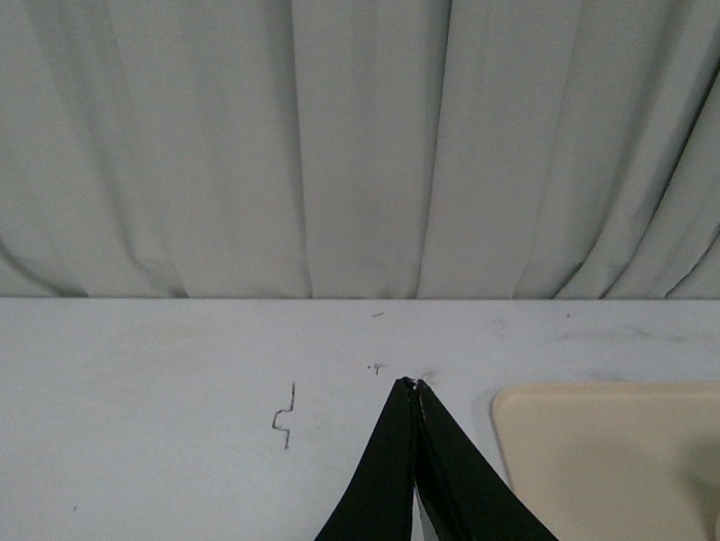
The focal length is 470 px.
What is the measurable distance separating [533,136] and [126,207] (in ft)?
1.258

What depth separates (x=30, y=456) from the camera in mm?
360

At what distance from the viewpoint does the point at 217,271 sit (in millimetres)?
500

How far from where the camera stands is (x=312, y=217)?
0.446 metres

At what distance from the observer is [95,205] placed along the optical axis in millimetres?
440

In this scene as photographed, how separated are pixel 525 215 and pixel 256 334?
0.967ft

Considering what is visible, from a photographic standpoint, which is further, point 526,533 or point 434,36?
point 434,36

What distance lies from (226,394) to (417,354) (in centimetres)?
18.3

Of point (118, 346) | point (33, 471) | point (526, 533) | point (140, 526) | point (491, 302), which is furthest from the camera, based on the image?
point (491, 302)

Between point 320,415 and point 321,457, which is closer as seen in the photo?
point 321,457

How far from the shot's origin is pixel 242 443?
1.210 ft

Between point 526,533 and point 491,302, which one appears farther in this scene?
point 491,302

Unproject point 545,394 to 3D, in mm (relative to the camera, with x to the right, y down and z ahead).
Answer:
(164, 109, 409)

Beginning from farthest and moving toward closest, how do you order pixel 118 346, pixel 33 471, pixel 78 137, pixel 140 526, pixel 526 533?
pixel 118 346
pixel 78 137
pixel 33 471
pixel 140 526
pixel 526 533

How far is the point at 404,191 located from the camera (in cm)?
42.8

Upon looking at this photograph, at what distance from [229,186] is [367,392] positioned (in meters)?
0.224

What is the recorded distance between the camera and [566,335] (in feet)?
1.587

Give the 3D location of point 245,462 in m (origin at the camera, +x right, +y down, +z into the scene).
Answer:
(-0.088, 0.147, 0.354)

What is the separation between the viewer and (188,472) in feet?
1.136

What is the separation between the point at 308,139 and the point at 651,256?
1.209 ft

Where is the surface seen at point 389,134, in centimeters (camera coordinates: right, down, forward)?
(2.4, -11.4, 39.3)

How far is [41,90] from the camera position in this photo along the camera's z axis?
0.374 metres

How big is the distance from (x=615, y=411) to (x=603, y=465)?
64 millimetres
